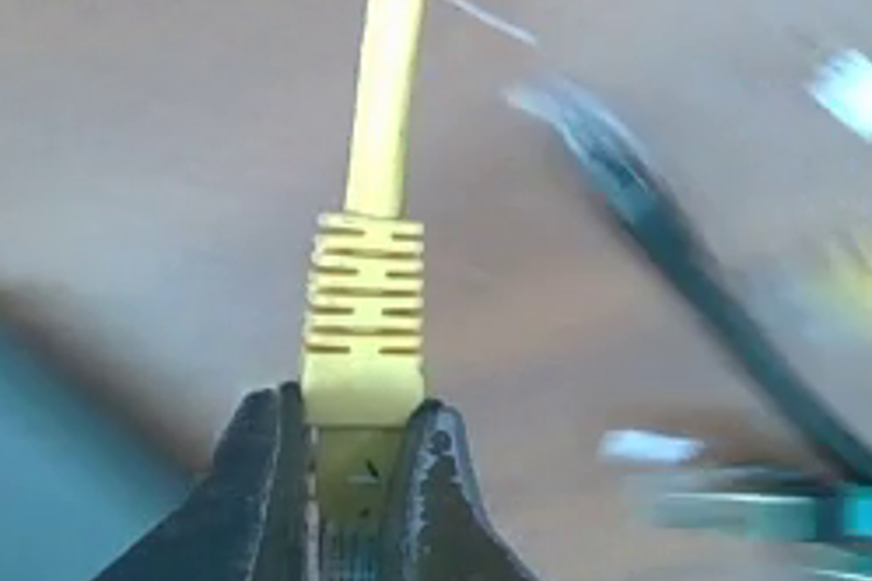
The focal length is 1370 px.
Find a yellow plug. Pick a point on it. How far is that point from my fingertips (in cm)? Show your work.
Where the fingertips would meet: at (356, 429), depth ≈ 14.8 cm
Yellow plug: at (358, 334), depth ≈ 14.1 cm
Forward = object depth − fingertip depth = 14.1 − 14.8 = -0.7 cm
Right of the fingertips ≈ 0.1 cm
Down from the fingertips ≈ -1.1 cm
Straight-line distance = √(forward² + right² + down²) = √((-0.7)² + 0.1² + (-1.1)²) = 1.3 cm
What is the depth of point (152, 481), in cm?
27.4
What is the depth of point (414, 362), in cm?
14.1
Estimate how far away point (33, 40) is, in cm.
29.6
